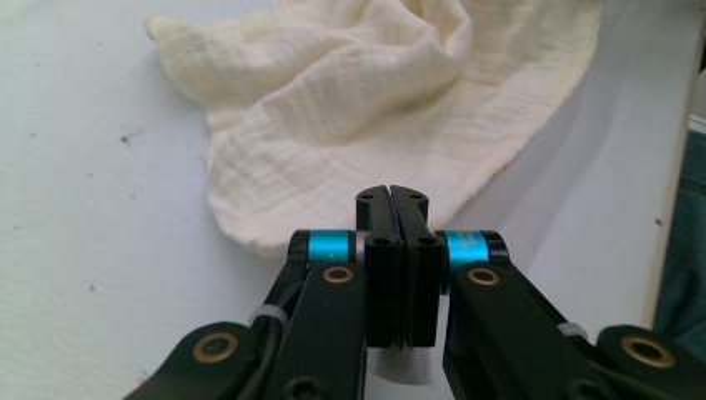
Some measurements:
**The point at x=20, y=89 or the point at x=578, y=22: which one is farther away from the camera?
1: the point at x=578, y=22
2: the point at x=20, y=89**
2

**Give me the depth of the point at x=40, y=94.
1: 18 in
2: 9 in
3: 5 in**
2

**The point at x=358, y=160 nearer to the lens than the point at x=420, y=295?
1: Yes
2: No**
2

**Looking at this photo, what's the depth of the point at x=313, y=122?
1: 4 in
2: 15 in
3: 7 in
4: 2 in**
3

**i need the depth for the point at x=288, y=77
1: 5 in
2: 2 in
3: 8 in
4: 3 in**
3

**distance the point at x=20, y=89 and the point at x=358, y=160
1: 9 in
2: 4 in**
1

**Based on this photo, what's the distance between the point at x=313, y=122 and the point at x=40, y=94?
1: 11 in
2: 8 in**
2

